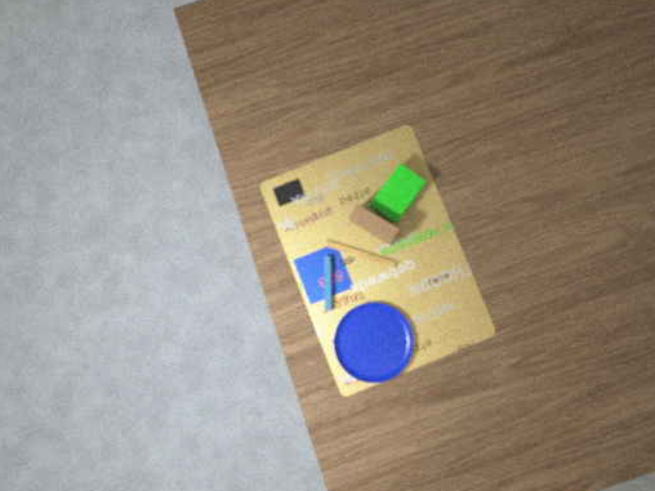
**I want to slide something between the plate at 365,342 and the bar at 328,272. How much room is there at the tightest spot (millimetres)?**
25 mm

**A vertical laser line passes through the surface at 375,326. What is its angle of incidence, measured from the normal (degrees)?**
0 deg

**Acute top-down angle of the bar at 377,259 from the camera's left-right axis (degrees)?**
18 deg

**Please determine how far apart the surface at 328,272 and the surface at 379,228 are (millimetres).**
132 mm

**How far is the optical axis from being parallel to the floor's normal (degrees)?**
7 deg

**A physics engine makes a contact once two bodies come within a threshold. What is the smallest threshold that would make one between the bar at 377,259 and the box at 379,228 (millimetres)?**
27 mm

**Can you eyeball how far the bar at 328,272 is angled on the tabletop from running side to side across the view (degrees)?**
90 deg

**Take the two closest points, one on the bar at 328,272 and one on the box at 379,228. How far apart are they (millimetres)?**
75 mm

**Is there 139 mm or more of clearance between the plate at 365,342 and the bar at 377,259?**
no

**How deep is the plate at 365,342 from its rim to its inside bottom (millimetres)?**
9 mm

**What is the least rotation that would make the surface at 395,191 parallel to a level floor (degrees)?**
0 deg

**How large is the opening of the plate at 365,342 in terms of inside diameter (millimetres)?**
143 mm

